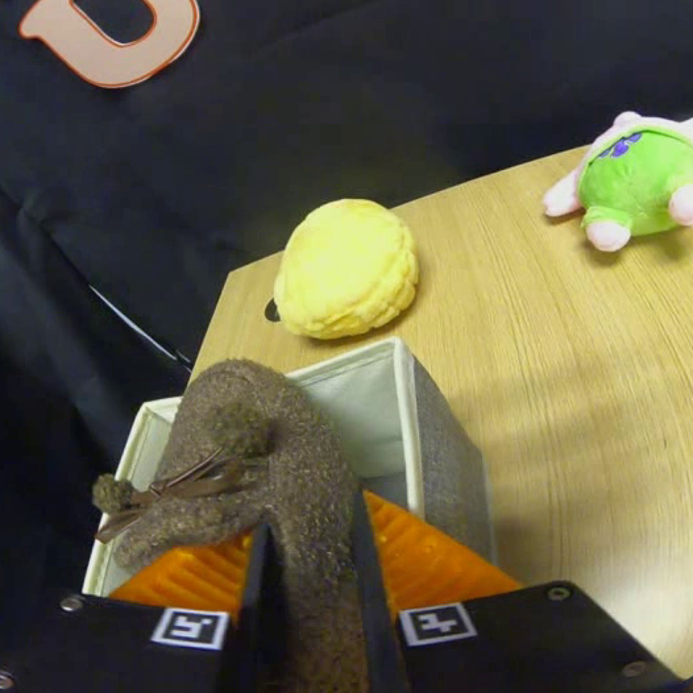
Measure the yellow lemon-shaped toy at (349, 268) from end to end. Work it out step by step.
True size ~ 13.8 cm
Endpoints: (279, 268), (418, 268)
Size in pixels = 418 - 279 = 139 px
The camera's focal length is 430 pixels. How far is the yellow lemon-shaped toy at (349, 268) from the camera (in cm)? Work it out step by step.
Depth = focal length * true size / size in pixels = 430 * 13.8 / 139 = 42.7 cm
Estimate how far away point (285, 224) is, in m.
0.725
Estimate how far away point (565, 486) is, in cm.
24.5
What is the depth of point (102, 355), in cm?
78.6
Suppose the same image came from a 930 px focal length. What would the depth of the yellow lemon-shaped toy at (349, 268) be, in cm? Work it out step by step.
Depth = focal length * true size / size in pixels = 930 * 13.8 / 139 = 92.3 cm
